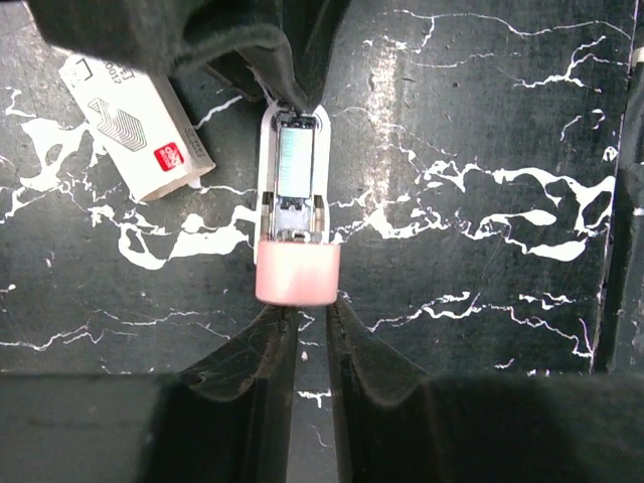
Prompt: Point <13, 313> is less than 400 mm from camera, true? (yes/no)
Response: yes

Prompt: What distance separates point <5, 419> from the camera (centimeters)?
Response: 3.1 cm

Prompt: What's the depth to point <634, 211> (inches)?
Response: 8.0 in

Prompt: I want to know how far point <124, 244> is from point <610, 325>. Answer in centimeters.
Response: 22.5 cm

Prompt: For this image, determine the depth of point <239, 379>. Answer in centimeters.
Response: 7.4 cm

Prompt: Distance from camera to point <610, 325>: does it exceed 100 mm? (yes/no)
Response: yes

